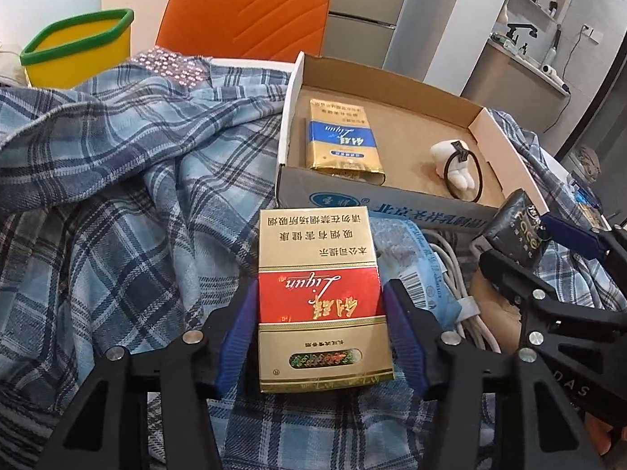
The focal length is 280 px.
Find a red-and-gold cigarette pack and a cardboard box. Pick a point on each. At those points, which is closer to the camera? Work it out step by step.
Red-and-gold cigarette pack: pixel (323, 329), depth ≈ 10.5 cm
Cardboard box: pixel (411, 116), depth ≈ 29.4 cm
Depths: 10.5 < 29.4
Closer to the camera: red-and-gold cigarette pack
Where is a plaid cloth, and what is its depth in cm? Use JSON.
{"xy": [111, 201], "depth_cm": 13.0}
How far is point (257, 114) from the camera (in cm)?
23.9
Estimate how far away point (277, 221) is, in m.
0.132
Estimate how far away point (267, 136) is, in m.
0.228
